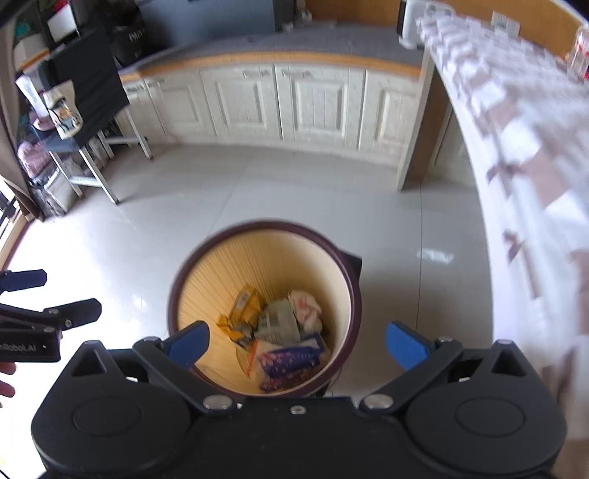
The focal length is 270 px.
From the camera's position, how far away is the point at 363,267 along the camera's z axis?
90.4 cm

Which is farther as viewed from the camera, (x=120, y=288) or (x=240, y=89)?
(x=240, y=89)

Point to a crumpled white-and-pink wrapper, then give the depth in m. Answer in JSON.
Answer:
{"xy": [306, 306], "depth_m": 0.453}

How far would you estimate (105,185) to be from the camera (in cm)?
102.7

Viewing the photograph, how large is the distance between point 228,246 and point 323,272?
14.4cm

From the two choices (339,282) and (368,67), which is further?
(368,67)

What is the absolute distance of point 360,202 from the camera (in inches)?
41.27

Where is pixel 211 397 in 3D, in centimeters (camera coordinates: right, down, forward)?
(-2.2, 3.4, 5.8)

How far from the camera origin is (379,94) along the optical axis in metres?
0.862

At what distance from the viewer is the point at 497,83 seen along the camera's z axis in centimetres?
16.7

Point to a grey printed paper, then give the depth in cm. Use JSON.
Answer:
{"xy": [280, 322], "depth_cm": 47.5}

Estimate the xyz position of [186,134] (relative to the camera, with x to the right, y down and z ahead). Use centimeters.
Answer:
(-60.7, -64.8, 127.0)

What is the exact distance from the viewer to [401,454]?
0.130 ft

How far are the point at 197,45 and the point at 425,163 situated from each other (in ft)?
3.791

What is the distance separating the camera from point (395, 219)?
1001 mm

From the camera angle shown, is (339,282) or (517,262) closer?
(517,262)

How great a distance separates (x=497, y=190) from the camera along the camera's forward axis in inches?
6.34

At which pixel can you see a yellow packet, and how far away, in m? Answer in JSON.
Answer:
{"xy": [245, 308], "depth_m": 0.480}

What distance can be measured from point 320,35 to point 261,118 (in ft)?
1.504

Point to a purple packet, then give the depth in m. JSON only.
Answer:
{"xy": [291, 359], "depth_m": 0.407}

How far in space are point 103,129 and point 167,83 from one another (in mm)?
621
